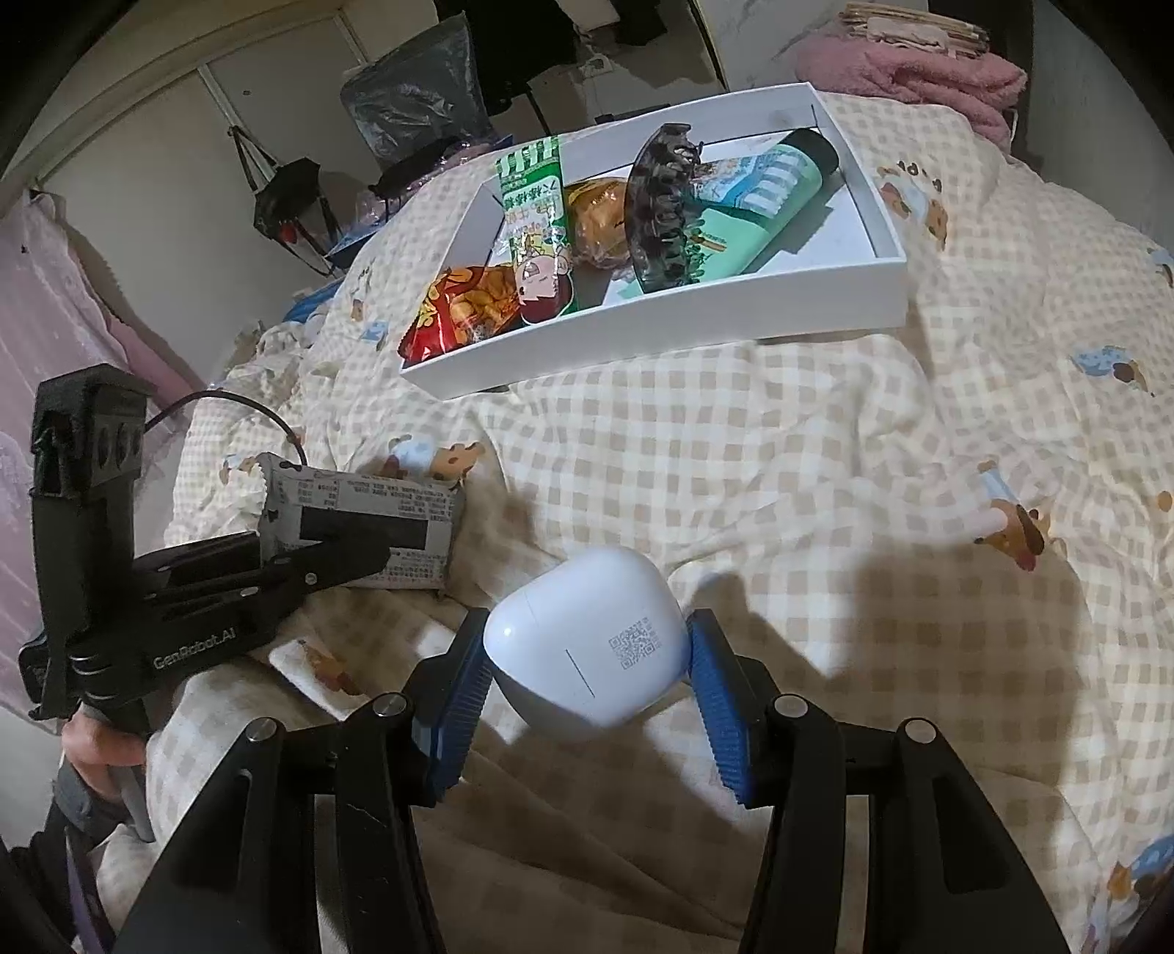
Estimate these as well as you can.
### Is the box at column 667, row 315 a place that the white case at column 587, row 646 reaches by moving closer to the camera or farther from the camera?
farther

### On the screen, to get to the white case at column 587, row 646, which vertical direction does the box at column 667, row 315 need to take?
down

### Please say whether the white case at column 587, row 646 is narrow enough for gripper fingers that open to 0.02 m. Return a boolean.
False

